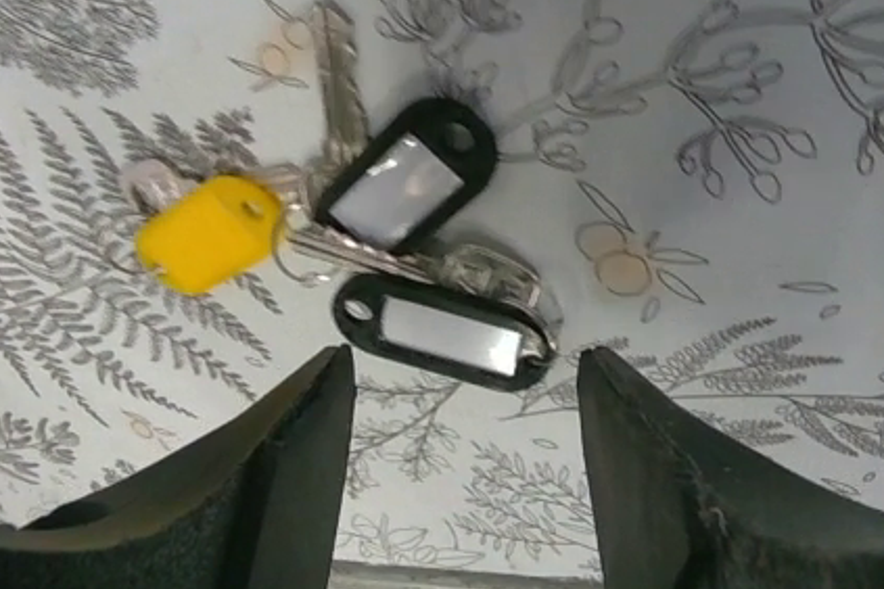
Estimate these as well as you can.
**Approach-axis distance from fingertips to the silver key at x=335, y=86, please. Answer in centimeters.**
5

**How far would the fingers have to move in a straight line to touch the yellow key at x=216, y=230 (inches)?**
3

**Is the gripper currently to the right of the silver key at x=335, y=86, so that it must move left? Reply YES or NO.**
YES

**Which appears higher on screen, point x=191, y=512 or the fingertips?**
the fingertips

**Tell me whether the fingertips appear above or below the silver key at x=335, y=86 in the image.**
below

